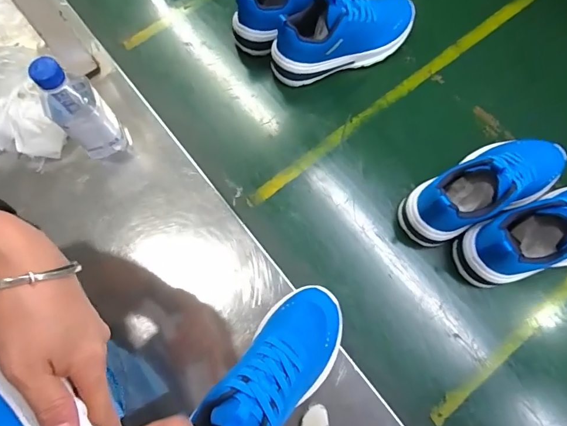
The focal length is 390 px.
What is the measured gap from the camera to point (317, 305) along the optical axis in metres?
0.442

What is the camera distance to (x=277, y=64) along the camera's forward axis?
1.928ft

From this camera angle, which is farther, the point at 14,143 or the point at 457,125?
the point at 457,125

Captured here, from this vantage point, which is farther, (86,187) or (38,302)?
(86,187)

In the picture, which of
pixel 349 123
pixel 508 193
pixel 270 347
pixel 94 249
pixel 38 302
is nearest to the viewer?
pixel 38 302

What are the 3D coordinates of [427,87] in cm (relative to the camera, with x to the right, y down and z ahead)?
(22.2, -19.4, 61.4)

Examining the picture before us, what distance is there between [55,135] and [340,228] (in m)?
0.416

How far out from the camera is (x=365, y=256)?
539mm

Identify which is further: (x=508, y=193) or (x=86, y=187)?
(x=86, y=187)

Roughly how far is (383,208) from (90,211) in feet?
1.345

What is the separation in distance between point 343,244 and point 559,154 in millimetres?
308

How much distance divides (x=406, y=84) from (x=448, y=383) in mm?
423

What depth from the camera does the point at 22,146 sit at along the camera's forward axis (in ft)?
1.699

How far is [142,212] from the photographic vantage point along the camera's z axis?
526mm

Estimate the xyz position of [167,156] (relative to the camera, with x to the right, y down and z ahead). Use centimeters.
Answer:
(-16.4, -7.9, 54.7)

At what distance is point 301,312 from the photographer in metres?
0.435

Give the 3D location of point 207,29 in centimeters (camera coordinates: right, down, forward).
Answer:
(-13.7, -32.7, 68.9)

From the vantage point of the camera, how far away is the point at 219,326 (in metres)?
0.701

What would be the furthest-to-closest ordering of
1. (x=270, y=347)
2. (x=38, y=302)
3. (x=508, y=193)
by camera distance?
(x=508, y=193) → (x=270, y=347) → (x=38, y=302)

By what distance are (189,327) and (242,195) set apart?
0.270 metres

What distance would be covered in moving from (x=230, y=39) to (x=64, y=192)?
0.385m

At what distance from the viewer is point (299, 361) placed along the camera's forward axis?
41.4cm

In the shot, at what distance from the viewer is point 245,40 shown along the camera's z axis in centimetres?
60.4
